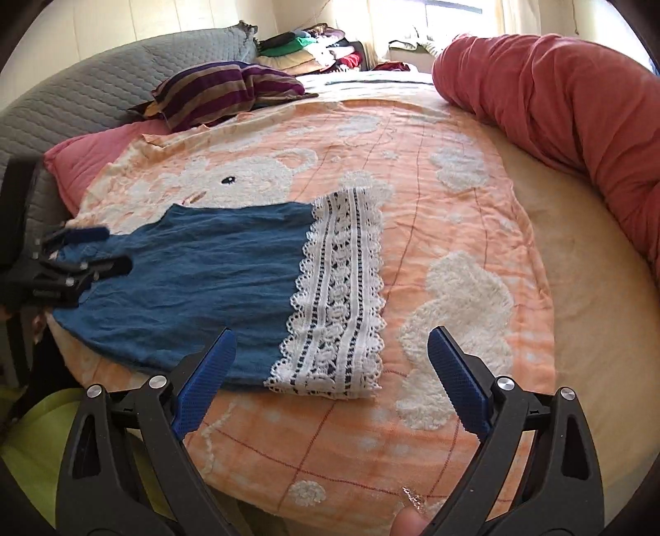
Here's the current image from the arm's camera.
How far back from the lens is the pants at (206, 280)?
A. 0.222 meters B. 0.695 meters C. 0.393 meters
A
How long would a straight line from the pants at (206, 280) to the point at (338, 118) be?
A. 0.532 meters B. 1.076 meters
A
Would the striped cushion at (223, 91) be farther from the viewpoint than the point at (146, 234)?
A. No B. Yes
B
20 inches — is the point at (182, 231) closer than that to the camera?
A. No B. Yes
B
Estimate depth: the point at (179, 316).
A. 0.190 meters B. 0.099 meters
A
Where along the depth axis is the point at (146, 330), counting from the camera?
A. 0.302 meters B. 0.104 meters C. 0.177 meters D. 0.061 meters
C
